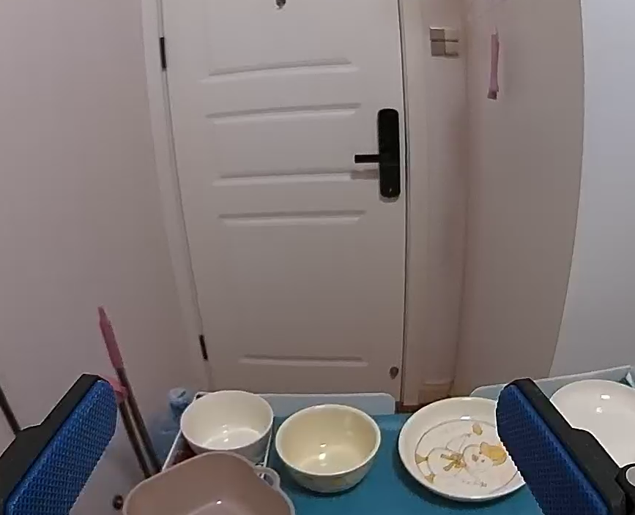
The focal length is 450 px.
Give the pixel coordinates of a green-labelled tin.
There isn't a green-labelled tin in this view.

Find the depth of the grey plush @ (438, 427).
I can't spot any grey plush.

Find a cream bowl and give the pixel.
(327, 448)

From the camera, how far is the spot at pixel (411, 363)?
That's 145.6 cm.

